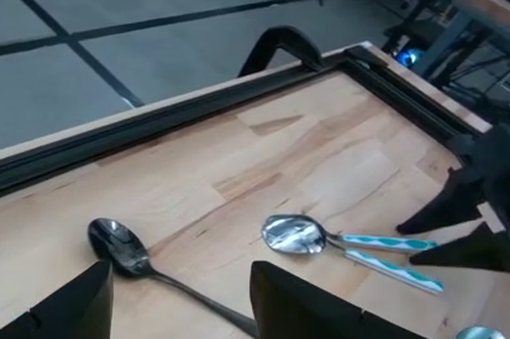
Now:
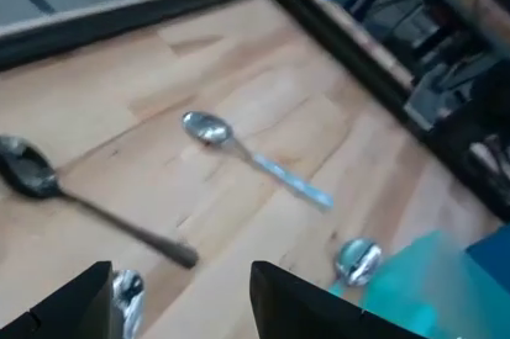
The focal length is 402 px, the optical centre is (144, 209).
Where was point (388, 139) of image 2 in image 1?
hidden
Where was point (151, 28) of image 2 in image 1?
[231, 113]
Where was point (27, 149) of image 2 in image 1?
[123, 231]
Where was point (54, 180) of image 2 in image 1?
[147, 260]
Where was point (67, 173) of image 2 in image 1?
[158, 253]
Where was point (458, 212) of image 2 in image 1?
out of view
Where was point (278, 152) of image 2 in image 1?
[370, 228]
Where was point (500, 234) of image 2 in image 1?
out of view
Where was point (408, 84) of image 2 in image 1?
out of view
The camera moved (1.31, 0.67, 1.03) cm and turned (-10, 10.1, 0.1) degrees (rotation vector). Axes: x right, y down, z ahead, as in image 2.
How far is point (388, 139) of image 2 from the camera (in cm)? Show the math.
Same point in image 1: hidden, so can't triangulate
Estimated depth ≈ 55.4 cm
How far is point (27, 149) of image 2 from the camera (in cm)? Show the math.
Same point in image 1: (123, 231)
Lens distortion: small
Without the rotation = (123, 231) rotated by (10, -10.1, -0.1) degrees = (50, 160)
Disparity in x = 50 − 27 = 23 px
Pixels from centre = 50 − 144 = -94 px
Depth = (focal length × move right − pixels from centre × move ahead) ÷ disparity = (402 × 1.31 − (-94) × 1.03) ÷ 23 = (526.62 − (-96.82)) ÷ 23 = 623.44 ÷ 23 = 27.1 cm
